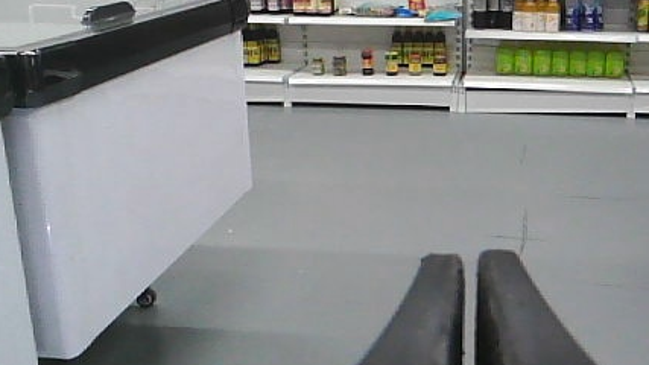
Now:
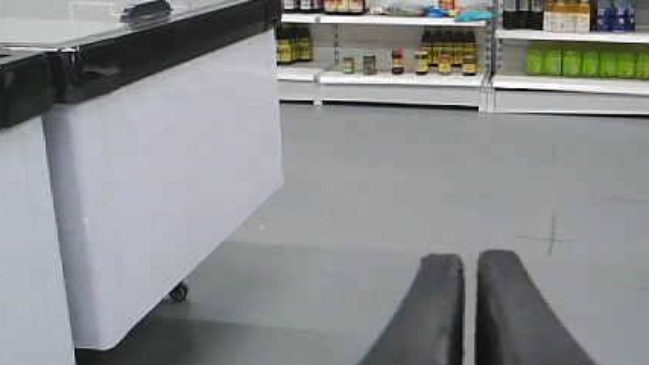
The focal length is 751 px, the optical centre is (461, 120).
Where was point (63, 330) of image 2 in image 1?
[26, 339]
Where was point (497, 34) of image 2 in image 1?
[467, 34]
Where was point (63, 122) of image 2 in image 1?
[23, 127]
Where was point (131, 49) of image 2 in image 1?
[94, 52]
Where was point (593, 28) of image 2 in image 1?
[562, 27]
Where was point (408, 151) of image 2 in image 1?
[379, 152]
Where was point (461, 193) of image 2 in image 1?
[432, 194]
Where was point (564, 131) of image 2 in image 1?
[535, 130]
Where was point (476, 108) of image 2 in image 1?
[447, 108]
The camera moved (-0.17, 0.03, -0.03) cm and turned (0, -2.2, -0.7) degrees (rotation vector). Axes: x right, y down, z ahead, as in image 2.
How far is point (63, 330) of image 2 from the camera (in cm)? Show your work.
Same point in image 1: (26, 339)
Lens distortion: small
Without the rotation = (26, 339) rotated by (0, 2.2, 0.7) degrees = (61, 329)
Shift in x = 61 - 63 = -2 px, too small to triangulate
Estimated depth ≈ 114.7 cm
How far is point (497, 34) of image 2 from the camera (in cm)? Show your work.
Same point in image 1: (467, 34)
Lens distortion: small
Without the rotation = (467, 34) rotated by (0, 2.2, 0.7) degrees = (497, 34)
Shift in x = 497 - 497 = 0 px, too small to triangulate
Estimated depth ≈ 386.4 cm
